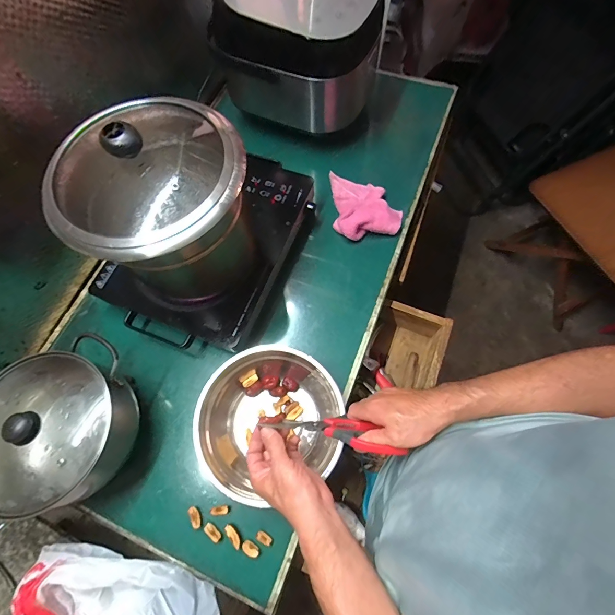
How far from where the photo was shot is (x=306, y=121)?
791 mm

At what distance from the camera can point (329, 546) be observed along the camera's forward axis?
362 millimetres

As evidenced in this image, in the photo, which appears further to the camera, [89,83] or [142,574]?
[89,83]

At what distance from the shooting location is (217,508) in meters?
0.536

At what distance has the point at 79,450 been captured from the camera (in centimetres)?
46.3

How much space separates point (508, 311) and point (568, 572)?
1635 mm

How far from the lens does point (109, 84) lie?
0.647 metres

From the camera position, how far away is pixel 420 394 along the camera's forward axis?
424 millimetres

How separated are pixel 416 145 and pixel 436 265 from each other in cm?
95.9

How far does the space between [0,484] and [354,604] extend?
480 millimetres

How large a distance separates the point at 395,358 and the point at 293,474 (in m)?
0.452

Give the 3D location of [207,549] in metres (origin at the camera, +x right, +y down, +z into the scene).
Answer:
(-0.156, 0.378, 0.522)

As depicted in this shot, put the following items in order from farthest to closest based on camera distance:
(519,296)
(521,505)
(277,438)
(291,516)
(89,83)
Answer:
(519,296)
(89,83)
(277,438)
(291,516)
(521,505)

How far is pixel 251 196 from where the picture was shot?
0.698m

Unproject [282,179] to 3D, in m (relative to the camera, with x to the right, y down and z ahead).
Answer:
(-0.053, -0.272, 0.709)

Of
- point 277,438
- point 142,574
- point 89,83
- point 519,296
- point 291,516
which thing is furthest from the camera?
point 519,296

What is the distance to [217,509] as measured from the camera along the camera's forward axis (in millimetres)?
536

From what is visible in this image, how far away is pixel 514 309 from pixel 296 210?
1.393 m

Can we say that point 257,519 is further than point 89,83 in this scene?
No

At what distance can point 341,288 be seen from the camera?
2.244 ft

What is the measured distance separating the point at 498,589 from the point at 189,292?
0.541m

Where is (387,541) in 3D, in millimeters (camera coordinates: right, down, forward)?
(85, 248, 356)

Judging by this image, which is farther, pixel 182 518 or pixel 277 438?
pixel 182 518
